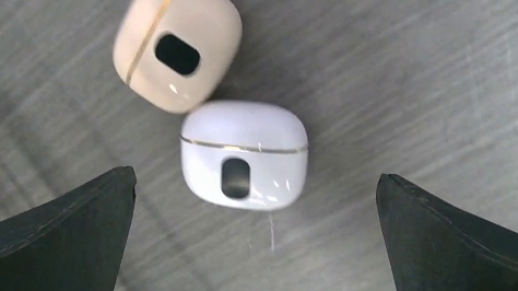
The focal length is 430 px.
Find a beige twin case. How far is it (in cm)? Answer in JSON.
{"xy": [176, 38], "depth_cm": 16.3}
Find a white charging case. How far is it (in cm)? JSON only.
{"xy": [244, 153], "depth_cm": 16.9}
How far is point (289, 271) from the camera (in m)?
0.208
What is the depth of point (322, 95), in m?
0.180
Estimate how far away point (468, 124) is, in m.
0.171
